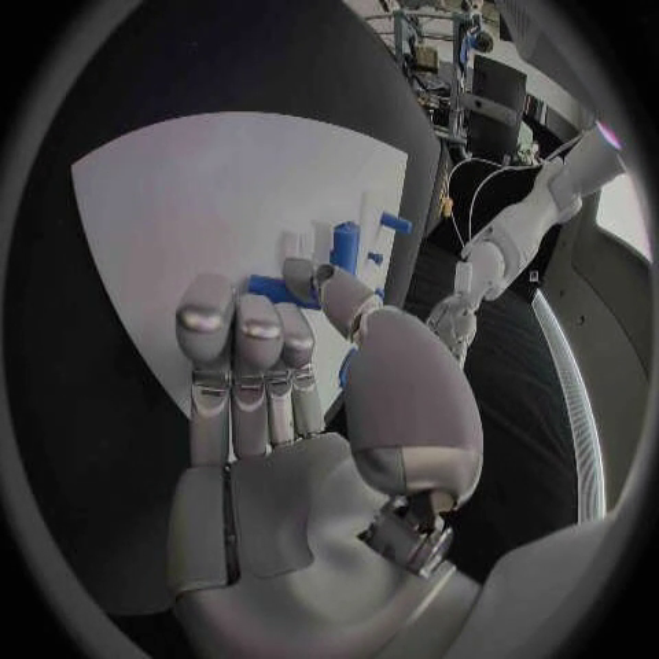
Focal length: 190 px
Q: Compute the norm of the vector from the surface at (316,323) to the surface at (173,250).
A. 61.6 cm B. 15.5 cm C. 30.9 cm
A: B
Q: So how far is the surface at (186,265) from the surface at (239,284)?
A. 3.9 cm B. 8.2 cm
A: A
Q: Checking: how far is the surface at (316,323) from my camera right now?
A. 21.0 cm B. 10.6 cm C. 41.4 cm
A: A
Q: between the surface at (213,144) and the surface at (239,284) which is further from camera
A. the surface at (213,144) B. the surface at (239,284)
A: B
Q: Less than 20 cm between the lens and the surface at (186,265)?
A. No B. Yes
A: B
